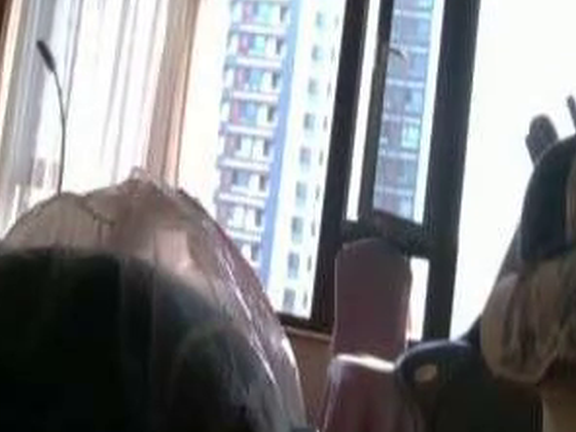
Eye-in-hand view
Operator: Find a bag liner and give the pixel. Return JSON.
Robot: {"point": [160, 238]}
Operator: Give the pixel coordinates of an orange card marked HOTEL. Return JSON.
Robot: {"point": null}
